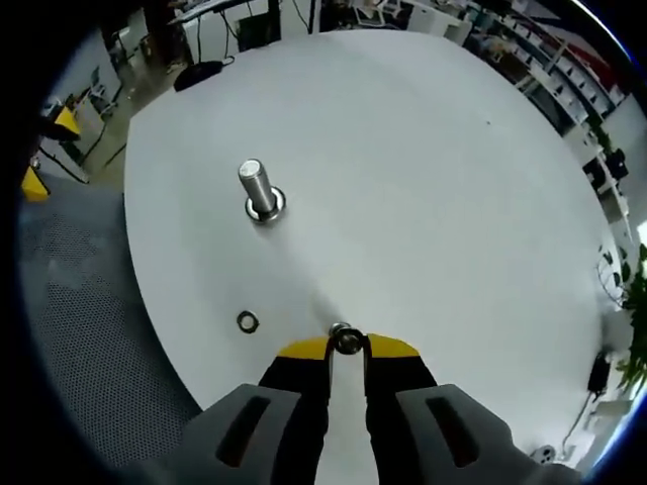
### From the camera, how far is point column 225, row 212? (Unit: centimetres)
The estimated depth of point column 225, row 212 from the camera is 18.7 cm.

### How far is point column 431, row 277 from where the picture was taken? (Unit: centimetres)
The distance between the lens and point column 431, row 277 is 18.8 cm.

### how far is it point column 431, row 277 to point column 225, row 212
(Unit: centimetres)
Going straight from point column 431, row 277 to point column 225, row 212 covers 20.8 cm.

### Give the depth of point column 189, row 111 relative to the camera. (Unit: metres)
Point column 189, row 111 lies at roughly 0.234 m from the camera.

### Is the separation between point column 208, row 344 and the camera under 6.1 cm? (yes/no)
No.

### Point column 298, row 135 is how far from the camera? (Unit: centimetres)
Point column 298, row 135 sits 22.5 cm from the camera.

